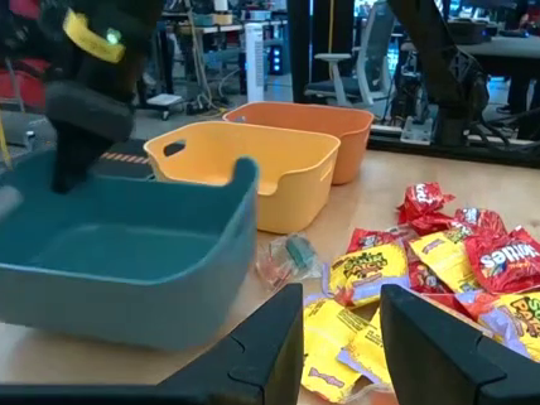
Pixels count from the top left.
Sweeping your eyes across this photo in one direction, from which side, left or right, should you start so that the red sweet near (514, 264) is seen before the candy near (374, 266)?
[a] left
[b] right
b
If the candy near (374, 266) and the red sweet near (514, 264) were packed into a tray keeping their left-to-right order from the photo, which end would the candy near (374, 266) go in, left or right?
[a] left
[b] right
a
